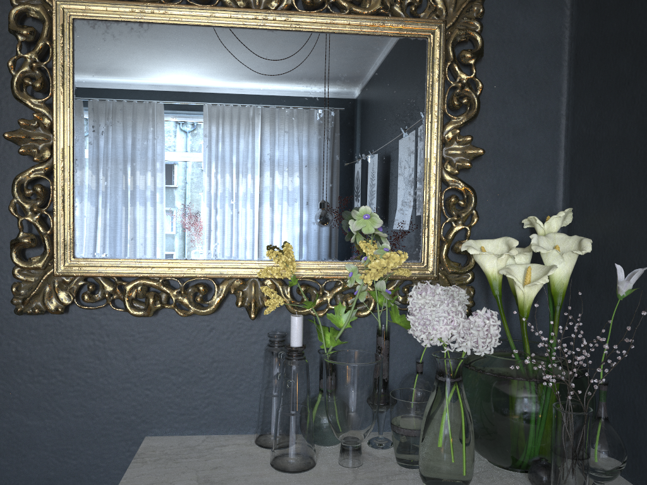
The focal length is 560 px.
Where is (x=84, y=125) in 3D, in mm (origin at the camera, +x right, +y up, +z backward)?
(-523, 275, -1227)

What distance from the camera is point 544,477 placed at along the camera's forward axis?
1.04m

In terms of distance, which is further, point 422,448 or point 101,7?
point 101,7

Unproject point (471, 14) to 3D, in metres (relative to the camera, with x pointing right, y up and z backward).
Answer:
(0.34, 0.55, -1.30)

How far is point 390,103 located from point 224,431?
856mm

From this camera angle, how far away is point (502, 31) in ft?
4.38

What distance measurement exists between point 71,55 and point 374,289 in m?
0.84

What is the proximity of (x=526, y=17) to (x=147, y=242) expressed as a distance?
3.39 feet

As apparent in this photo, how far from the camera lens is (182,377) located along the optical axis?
130 centimetres

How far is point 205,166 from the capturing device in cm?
126

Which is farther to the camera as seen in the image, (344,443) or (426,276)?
(426,276)

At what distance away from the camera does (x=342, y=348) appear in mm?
1333

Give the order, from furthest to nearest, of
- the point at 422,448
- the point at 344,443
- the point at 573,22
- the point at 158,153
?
1. the point at 573,22
2. the point at 158,153
3. the point at 344,443
4. the point at 422,448

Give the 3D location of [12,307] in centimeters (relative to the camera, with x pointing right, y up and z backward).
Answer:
(-69, -13, -125)

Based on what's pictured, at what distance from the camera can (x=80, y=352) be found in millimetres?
1272

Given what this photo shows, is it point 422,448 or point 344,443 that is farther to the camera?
point 344,443

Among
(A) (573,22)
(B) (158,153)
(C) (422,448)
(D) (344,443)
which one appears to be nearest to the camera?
(C) (422,448)

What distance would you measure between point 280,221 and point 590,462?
78cm

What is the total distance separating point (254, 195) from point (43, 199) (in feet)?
1.49

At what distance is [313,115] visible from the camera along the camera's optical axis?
4.19ft

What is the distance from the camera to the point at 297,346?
114 cm

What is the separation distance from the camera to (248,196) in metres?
1.27

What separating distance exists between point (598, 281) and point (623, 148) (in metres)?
0.29
